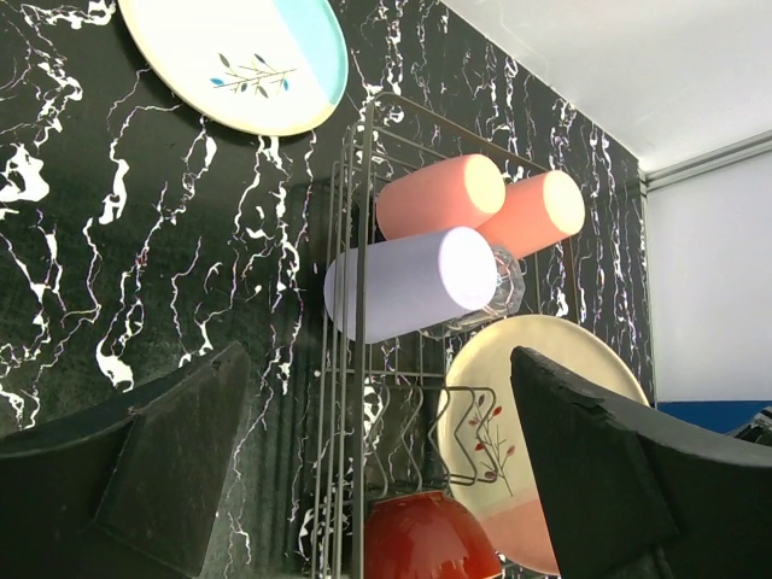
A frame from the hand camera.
How far is the blue-and-cream plate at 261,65 displaced sideways from the gripper fingers? Answer: Left: 0.115m.
How far is the salmon-pink cup at 456,192 displaced sideways from the gripper fingers? Answer: Right: 0.057m.
How far is the red bowl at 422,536 displaced sideways from the gripper fingers? Answer: Right: 0.026m.
How much farther forward along the gripper's pointing direction is the salmon-pink cup at 456,192 than the fingertips? Answer: 0.237m.
Going 0.2m along the direction the fingers point: short of the dish rack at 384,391 still? Answer: No.
